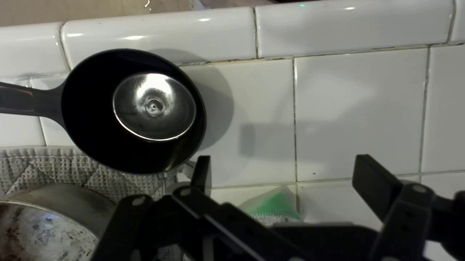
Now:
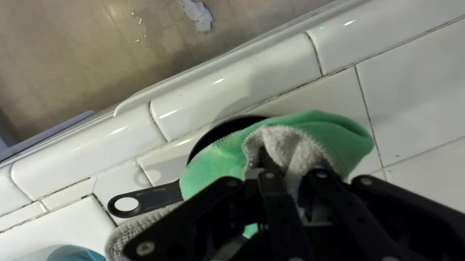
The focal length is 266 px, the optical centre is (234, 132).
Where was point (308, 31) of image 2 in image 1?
[256, 7]
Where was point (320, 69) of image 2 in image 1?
[257, 49]
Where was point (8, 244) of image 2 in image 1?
out of view
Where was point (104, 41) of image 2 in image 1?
[105, 11]
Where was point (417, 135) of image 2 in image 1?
[339, 157]
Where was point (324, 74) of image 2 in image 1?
[259, 56]
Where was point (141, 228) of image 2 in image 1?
[7, 161]
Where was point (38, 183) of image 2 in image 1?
out of view
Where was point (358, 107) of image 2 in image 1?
[285, 105]
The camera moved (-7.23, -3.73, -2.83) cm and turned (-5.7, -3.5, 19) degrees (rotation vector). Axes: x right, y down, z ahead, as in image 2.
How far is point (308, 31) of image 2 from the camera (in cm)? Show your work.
Match in image 1: (256, 7)
Lens distortion: small
With the camera's turn undone = (256, 7) rotated by (5.7, 3.5, -19) degrees = (225, -30)
Shift in x = 225 - 308 = -83 px
Pixels from centre = 225 - 234 = -9 px
Depth = (focal length · move right - pixels from centre · move ahead) / shift = (266 · (-7.23) - (-9) · (-2.83)) / (-83) = (-1923.18 - 25.47) / (-83) = -1948.65 / (-83) = 23.5 cm
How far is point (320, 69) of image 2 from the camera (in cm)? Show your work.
Match in image 1: (257, 49)
Lens distortion: small
With the camera's turn undone = (257, 49) rotated by (5.7, 3.5, -19) degrees = (240, 13)
Shift in x = 240 - 320 = -80 px
Pixels from centre = 240 - 234 = 6 px
Depth = (focal length · move right - pixels from centre · move ahead) / shift = (266 · (-7.23) - 6 · (-2.83)) / (-80) = (-1923.18 - (-16.98)) / (-80) = -1906.2 / (-80) = 23.8 cm
